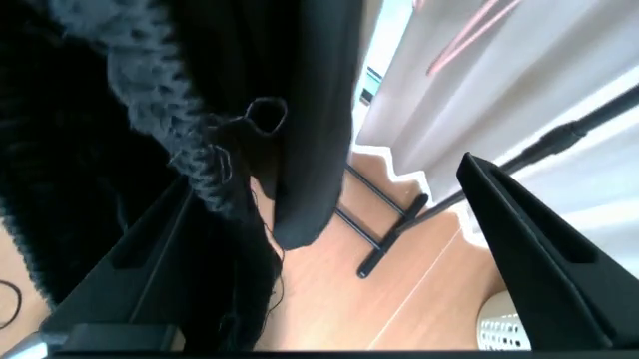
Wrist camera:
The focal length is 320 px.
Using depth, how far is point 504,129 from point 330,335? Tell me briefly.

The distance of point 504,129 from point 330,335 is about 82.1 cm.

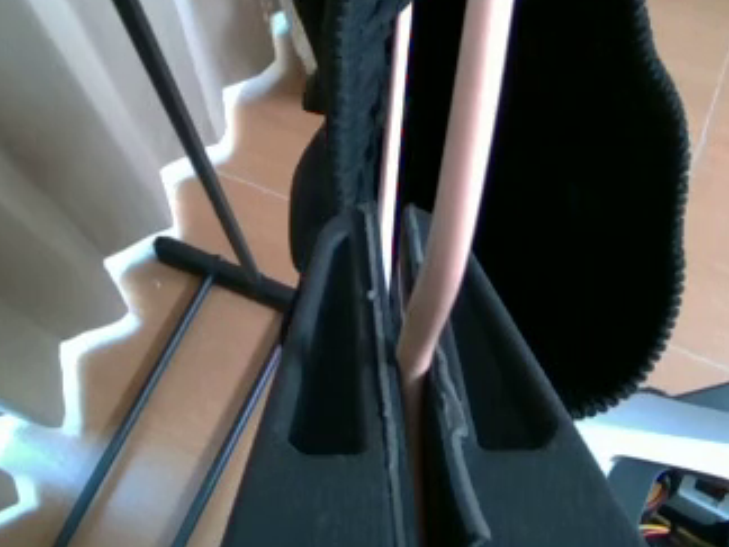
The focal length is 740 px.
Using depth, how far is point 235,34 from point 50,478? Tell me briefly.

The distance of point 235,34 from point 50,478 is about 79.5 cm.

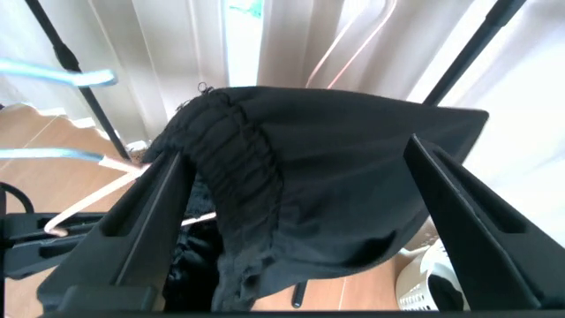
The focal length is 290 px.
Using depth, how far is point 192,33 from point 184,21? Tell me briefly.

The distance of point 192,33 from point 184,21 is about 3.4 cm.

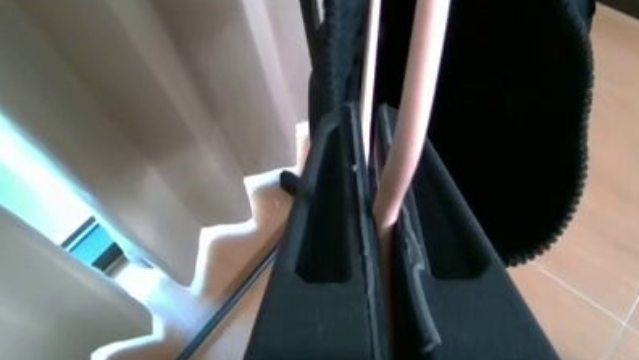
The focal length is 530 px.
Using depth, how far is point 622,218 from point 137,231? Tell me briefly.

The distance of point 622,218 from point 137,231 is about 102.3 cm.

